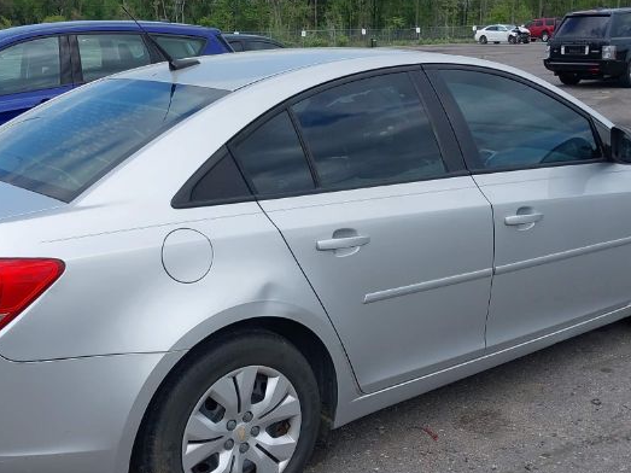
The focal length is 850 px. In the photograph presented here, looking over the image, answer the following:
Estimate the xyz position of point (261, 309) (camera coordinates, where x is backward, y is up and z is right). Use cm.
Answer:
(-279, -24, -18)

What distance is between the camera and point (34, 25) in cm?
749

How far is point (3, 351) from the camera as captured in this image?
241 cm

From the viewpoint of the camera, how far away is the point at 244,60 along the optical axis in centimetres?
373

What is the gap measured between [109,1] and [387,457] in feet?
195

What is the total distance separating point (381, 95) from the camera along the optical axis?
3484 millimetres

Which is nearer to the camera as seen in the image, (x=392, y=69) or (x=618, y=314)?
(x=392, y=69)

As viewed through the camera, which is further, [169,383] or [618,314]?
[618,314]

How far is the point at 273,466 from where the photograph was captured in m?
2.97

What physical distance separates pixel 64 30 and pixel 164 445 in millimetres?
5562

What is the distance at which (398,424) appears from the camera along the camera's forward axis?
3.73 metres

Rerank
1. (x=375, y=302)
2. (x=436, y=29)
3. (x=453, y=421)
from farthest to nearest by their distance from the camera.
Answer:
(x=436, y=29) → (x=453, y=421) → (x=375, y=302)

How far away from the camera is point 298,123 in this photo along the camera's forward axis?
3182mm

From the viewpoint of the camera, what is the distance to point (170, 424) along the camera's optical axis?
2.66 m

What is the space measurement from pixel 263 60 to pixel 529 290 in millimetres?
1517

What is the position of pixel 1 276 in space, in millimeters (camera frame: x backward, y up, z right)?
(-2413, -116, -902)

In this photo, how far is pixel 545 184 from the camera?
12.6 feet

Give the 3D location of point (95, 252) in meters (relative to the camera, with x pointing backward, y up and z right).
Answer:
(-2.53, -0.05, -0.66)

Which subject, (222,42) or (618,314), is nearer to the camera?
(618,314)

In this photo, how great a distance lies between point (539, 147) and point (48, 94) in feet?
15.3

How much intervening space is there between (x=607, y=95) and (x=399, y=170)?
15195 mm

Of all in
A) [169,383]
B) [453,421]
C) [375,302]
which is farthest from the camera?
[453,421]

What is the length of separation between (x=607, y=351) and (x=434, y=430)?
1.33 metres
